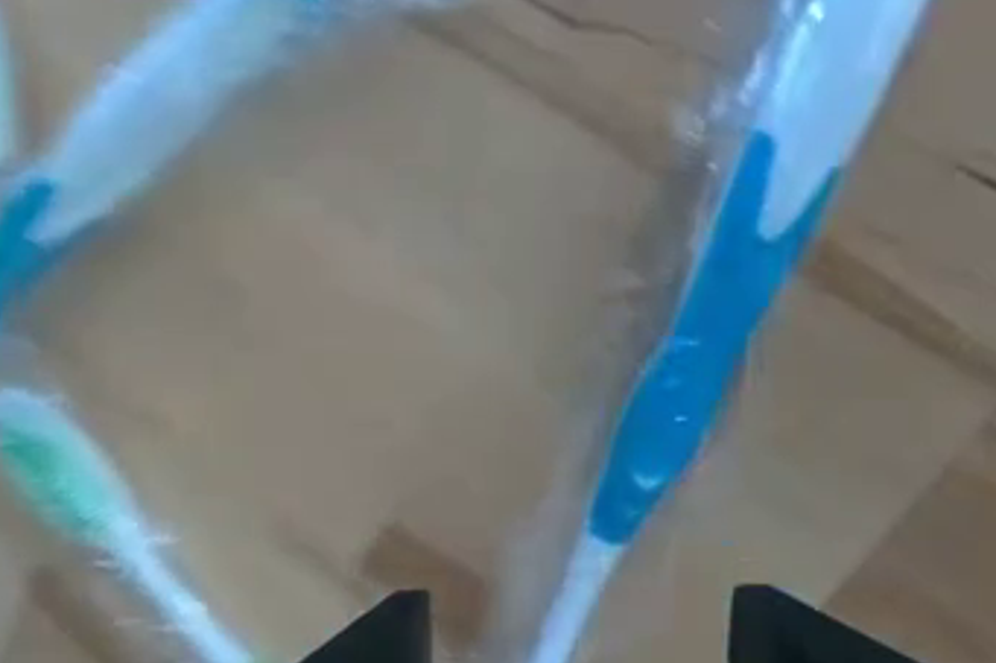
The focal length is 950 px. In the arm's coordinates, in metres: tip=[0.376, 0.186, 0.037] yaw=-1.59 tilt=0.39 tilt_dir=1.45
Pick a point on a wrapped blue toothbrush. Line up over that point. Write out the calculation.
Wrapped blue toothbrush: at (679, 404)
Going straight down, the gripper lands at: (666, 514)
Error right in the picture ≈ 0.001 m
Error up in the picture ≈ 0.017 m
Picture right, in the arm's axes = (cos(yaw), sin(yaw)) = (cos(-1.59), sin(-1.59)) = (-0.019, -1.000)
Picture up, in the arm's axes = (-sin(yaw), cos(yaw)) = (1.000, -0.019)
Move = error right · picture right + error up · picture up = 0.001 · (-0.019, -1.000) + 0.017 · (1.000, -0.019) = (0.017, -0.001) m
New position = tip + move = (0.376, 0.186) + (0.017, -0.001) = (0.393, 0.185) m
Length of the move = √(0.017² + (-0.001)²) = 0.017 m
Already lined up (within 0.02 m)? 0.017 < 0.02, so yes
